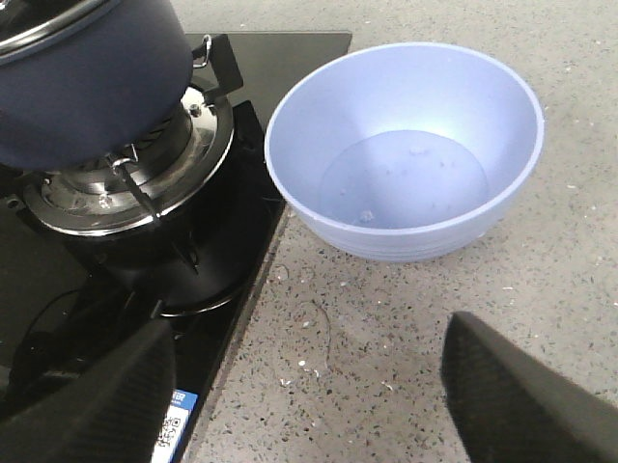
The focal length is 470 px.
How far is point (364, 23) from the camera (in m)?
0.46
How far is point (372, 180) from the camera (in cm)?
32.2
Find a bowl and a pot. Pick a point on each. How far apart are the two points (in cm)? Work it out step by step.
Bowl: at (402, 149), depth: about 33.2 cm
Pot: at (95, 71), depth: about 26.0 cm
Offset across the image: about 18.4 cm
Depth offset = 33.2 - 26.0 = 7.2 cm
Straight-line distance = sqrt(offset across the image^2 + depth offset^2) = sqrt(18.4^2 + 7.2^2) = 19.8 cm
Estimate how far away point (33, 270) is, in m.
0.34
